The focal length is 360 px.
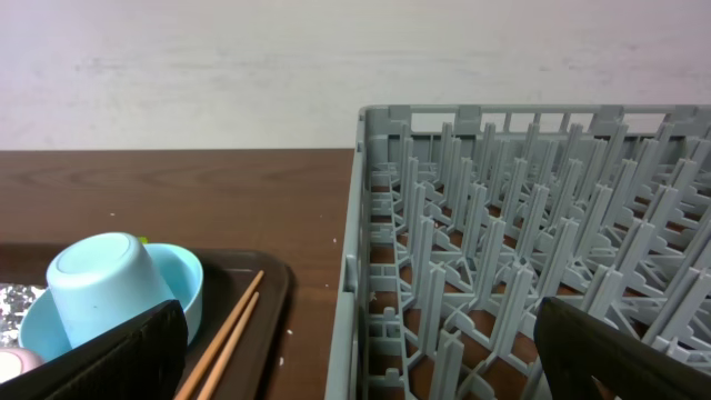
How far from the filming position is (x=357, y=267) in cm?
21.9

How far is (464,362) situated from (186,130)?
1.819ft

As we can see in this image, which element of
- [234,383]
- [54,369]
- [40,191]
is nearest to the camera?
[54,369]

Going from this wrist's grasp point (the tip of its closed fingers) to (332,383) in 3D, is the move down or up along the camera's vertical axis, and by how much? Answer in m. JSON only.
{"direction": "down", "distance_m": 0.042}

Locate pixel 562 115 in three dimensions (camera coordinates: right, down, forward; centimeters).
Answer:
(28.2, -11.2, 47.9)

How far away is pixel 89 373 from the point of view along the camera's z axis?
63 millimetres

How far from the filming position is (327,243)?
394 millimetres

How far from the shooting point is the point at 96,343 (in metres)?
0.07

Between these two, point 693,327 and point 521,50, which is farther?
point 521,50

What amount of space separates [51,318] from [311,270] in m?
0.20

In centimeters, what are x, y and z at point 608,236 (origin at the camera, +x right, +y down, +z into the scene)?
(27.3, 4.0, 38.0)

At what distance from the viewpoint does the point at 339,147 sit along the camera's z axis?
2.006ft

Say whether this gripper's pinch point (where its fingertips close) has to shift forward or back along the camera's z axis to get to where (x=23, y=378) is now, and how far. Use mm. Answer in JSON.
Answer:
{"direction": "back", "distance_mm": 37}

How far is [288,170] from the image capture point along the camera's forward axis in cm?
54.7

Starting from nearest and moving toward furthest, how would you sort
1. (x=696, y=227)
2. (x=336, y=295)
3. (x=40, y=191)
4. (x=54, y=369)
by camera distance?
(x=54, y=369) < (x=336, y=295) < (x=696, y=227) < (x=40, y=191)

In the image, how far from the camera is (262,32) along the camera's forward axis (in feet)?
1.73

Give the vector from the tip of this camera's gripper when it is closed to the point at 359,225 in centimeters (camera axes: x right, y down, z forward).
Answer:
(0.5, -1.6, 16.5)

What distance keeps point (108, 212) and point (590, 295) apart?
1.692 ft

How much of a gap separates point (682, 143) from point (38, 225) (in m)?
0.82

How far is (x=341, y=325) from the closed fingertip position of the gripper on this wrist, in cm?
8.4

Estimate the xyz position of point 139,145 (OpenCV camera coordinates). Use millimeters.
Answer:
(-370, -93, 623)

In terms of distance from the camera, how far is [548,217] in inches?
16.02

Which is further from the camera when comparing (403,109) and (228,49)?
(228,49)

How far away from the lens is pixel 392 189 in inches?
18.79

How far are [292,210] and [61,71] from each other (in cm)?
45.8

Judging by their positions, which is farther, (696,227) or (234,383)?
(696,227)

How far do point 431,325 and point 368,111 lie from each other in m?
0.31
